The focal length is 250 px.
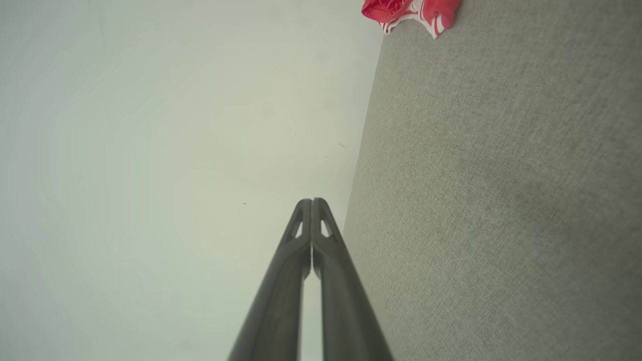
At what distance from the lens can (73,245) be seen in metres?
0.54

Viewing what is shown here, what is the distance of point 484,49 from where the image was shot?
0.17 meters

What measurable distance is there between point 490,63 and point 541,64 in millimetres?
39

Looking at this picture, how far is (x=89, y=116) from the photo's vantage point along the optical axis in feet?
1.52

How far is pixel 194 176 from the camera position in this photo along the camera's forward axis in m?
0.53

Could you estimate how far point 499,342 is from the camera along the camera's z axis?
0.15m

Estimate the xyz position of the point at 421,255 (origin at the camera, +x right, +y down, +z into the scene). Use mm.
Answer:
(93, 52, 225)

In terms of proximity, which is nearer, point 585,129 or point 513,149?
point 585,129

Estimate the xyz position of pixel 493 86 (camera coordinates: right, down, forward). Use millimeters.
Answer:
(114, -74, 158)

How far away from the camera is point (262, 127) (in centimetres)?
51.3

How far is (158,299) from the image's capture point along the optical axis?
1.992 ft

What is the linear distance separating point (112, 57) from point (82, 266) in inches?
18.57

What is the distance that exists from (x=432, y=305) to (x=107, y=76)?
0.63 metres

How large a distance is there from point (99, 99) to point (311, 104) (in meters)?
0.41

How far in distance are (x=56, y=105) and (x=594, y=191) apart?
744mm

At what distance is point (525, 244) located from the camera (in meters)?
0.13

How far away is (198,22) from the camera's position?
43.6cm

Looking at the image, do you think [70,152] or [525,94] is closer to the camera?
[525,94]

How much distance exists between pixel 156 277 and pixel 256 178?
34.9cm

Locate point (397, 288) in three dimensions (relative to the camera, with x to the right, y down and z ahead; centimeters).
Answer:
(8.3, 9.5, 26.3)

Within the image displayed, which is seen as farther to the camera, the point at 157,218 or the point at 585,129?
the point at 157,218

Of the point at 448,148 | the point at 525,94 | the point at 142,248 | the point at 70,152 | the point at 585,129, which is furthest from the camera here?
the point at 142,248

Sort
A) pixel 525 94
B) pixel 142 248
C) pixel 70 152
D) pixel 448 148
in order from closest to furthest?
pixel 525 94
pixel 448 148
pixel 70 152
pixel 142 248
